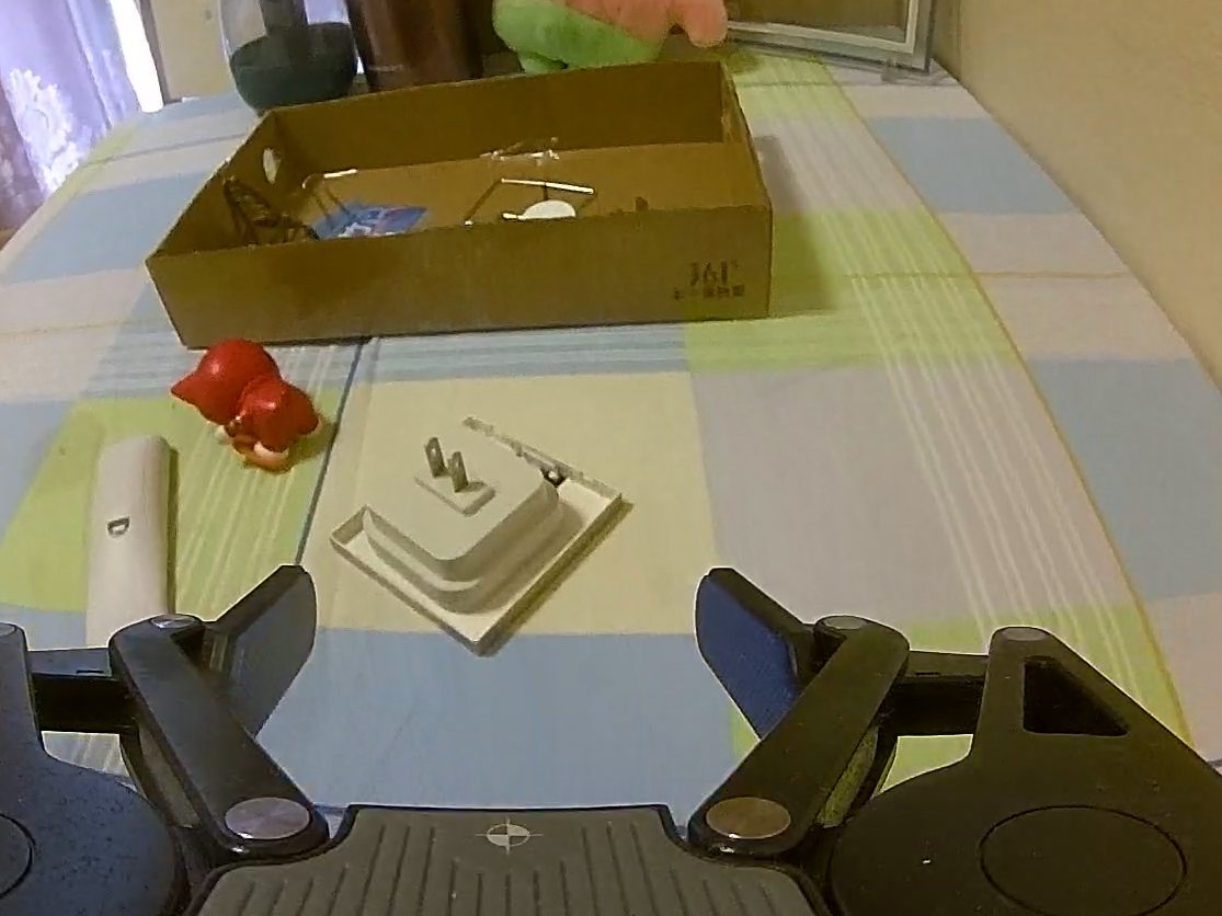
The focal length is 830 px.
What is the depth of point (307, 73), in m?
0.699
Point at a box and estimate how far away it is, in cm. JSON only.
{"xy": [358, 213], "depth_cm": 49.0}
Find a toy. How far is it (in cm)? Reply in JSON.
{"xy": [237, 386], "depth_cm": 38.1}
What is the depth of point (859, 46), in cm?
62.6
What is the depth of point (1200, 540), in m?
0.252
